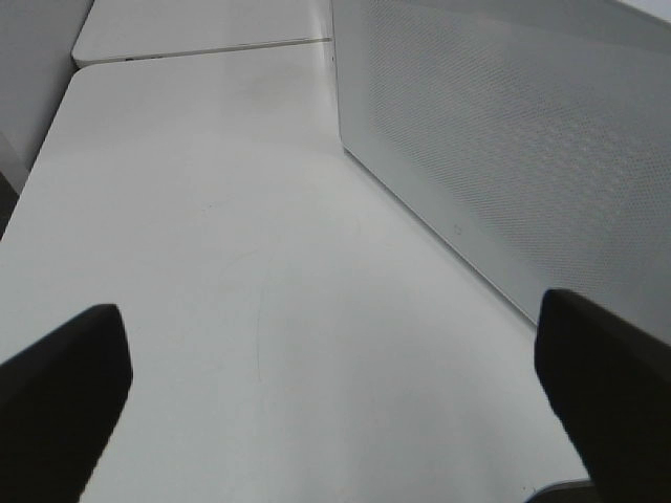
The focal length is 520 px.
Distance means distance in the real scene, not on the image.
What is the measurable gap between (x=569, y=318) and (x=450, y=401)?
0.912 feet

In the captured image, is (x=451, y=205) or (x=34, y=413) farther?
(x=451, y=205)

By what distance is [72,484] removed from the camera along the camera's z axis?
9.8cm

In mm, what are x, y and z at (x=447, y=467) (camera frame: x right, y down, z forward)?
(73, 154, 335)

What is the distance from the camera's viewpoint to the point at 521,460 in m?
0.334

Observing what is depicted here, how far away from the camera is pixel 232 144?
0.576 m

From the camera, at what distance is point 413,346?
1.293 feet

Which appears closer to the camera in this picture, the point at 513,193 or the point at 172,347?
the point at 513,193

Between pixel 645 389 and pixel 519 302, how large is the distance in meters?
0.333

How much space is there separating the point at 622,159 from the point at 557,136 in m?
0.040

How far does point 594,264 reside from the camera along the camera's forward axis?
31.4 centimetres

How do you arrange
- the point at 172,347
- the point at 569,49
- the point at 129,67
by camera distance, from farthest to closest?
1. the point at 129,67
2. the point at 172,347
3. the point at 569,49

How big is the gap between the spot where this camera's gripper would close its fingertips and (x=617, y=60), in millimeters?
213

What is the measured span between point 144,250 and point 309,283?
163 millimetres

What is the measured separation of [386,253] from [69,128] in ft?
1.385

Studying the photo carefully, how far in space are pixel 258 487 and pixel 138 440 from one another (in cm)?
9.3

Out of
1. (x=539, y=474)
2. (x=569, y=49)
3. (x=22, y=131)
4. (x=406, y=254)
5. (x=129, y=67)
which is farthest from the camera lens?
(x=129, y=67)

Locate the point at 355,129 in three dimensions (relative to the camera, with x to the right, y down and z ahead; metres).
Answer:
(0.022, -0.097, 0.508)

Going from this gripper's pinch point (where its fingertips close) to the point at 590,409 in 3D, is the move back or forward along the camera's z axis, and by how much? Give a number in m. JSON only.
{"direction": "back", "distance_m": 0.019}

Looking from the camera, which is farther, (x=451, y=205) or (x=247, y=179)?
(x=247, y=179)

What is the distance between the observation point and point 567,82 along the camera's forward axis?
274 mm

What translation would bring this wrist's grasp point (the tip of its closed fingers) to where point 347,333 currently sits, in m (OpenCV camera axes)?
(0.011, 0.051, 0.285)

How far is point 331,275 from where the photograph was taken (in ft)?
1.459

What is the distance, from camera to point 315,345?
401 millimetres

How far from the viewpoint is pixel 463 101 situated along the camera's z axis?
1.155 ft

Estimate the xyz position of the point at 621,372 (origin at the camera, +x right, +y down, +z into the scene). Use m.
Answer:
(0.051, 0.025, 0.092)

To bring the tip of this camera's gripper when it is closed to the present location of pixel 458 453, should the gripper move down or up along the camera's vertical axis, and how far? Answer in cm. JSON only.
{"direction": "down", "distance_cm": 11.5}
